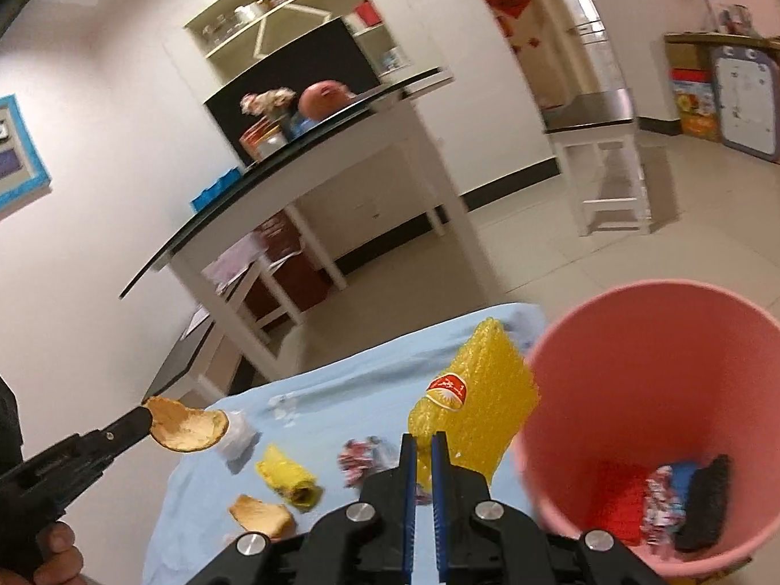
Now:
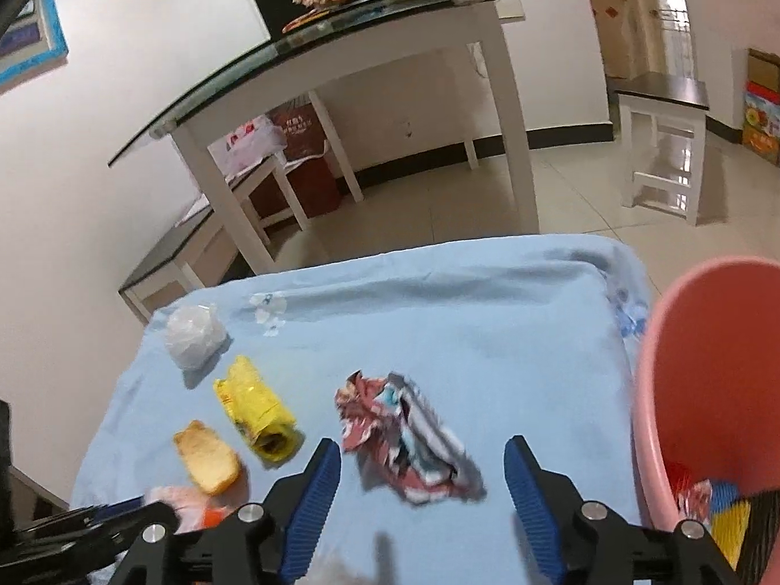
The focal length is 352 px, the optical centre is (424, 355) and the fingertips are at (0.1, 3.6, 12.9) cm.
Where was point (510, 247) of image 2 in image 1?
[441, 333]
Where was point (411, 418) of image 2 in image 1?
[384, 460]
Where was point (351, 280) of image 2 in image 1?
[339, 378]
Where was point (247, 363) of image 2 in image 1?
[277, 447]
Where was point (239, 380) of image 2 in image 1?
[273, 459]
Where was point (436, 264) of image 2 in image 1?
[394, 356]
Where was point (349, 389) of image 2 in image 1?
[347, 451]
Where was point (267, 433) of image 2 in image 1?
[296, 490]
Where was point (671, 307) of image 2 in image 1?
[540, 356]
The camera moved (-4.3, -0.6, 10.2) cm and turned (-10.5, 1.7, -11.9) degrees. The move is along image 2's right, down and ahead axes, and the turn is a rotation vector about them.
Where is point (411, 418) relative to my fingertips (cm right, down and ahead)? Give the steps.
In image 1: (384, 460)
Lens distortion: too large to triangulate
Depth by eye ~ 15.0 cm
Right of the camera = (x - centre x) * depth / focal length = (411 - 424) * 15.0 / 352 = -0.6 cm
Down from the camera = (y - centre y) * depth / focal length = (418 - 355) * 15.0 / 352 = 2.7 cm
Offset = (right, down, depth) - fingertips = (-0.6, 2.7, 15.0) - (0.1, 3.6, 12.9) = (-0.7, -0.9, 2.1) cm
Between the fingers? no
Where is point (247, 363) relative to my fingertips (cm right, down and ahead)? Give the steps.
In image 1: (277, 447)
Lens distortion: too large to triangulate
Depth by eye ~ 23.4 cm
Right of the camera ~ -12.9 cm
Down from the camera ~ 0.6 cm
Offset = (right, down, depth) - fingertips = (-12.9, 0.6, 23.4) - (0.1, 3.6, 12.9) = (-13.0, -3.0, 10.5) cm
Between the fingers? no
